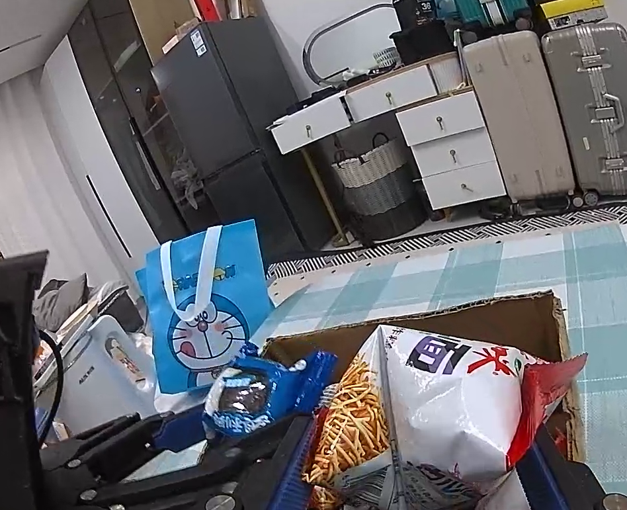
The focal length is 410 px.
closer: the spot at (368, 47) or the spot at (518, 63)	The spot at (518, 63)
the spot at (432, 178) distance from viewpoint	6 ft
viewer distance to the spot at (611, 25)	4 ft
